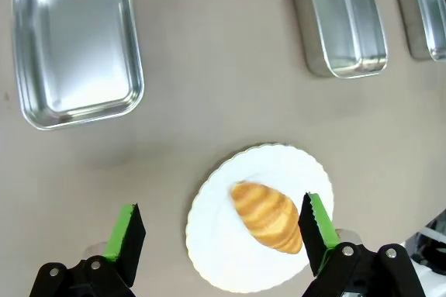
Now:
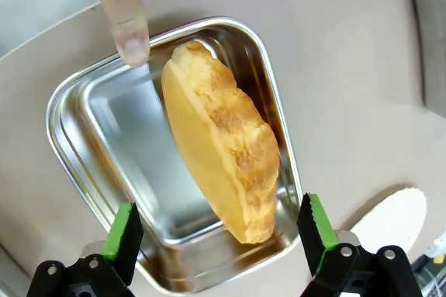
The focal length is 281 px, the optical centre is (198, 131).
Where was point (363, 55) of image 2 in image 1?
[229, 9]
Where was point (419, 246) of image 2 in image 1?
hidden
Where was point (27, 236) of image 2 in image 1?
out of view
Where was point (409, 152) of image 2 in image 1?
[294, 114]
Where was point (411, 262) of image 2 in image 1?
hidden
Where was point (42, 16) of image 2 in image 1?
hidden
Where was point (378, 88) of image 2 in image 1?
[245, 38]
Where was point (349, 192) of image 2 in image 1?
[220, 127]
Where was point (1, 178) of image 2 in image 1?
out of view
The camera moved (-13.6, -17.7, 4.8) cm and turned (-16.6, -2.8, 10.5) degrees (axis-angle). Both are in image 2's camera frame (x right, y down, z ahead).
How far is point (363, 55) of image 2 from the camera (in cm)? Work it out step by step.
Match in image 1: (229, 9)
Lens distortion: too large to triangulate
Depth ≈ 22.5 cm
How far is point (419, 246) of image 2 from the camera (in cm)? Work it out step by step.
Match in image 1: hidden, so can't triangulate
Depth ≈ 40.9 cm
